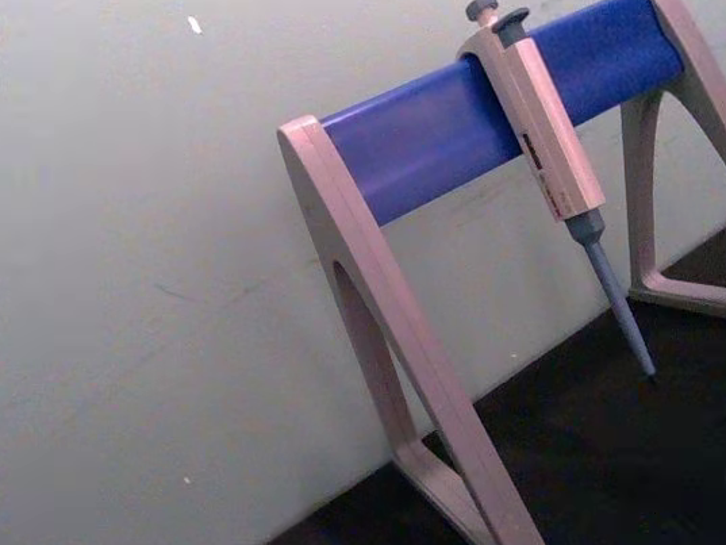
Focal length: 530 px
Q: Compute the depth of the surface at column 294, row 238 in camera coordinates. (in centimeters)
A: 38.5 cm
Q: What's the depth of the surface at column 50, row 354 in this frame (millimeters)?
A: 347 mm
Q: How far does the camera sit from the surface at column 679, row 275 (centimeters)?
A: 43.7 cm
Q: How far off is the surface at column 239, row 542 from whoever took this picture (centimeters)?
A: 42.0 cm
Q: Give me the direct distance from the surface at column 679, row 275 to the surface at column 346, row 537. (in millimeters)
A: 330 mm
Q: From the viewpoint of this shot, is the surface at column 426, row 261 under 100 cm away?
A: yes
